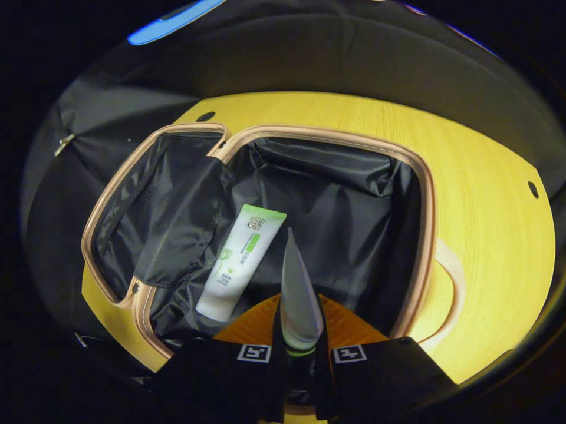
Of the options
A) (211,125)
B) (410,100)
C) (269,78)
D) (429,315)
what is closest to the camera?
(429,315)

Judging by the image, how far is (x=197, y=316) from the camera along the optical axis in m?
0.16

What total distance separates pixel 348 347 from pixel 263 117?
42.1 centimetres

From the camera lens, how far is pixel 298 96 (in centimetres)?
37.2

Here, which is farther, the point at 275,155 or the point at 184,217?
the point at 275,155

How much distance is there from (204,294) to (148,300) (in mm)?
65

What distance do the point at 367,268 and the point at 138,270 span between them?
0.23 m

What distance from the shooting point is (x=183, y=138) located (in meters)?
0.26

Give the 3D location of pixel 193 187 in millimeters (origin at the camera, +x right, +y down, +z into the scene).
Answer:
(-97, -30, 186)

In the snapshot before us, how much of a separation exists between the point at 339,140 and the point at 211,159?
14.6 cm

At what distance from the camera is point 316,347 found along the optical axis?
6.4 cm

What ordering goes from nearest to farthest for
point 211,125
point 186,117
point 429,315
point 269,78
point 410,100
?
point 429,315 < point 211,125 < point 410,100 < point 269,78 < point 186,117

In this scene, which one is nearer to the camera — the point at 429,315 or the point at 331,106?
the point at 429,315

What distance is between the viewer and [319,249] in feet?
0.63

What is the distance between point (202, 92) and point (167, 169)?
1.303 feet

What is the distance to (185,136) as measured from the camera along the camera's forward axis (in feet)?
0.85

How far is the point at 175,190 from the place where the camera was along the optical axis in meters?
0.19

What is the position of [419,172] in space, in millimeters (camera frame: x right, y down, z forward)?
(129, -44, 143)

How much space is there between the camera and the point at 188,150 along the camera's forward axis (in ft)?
0.79

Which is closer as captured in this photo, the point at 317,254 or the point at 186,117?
the point at 317,254

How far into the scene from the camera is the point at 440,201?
0.20m

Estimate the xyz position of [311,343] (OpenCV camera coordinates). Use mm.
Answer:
(12, 71, 69)

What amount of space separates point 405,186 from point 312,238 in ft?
0.39
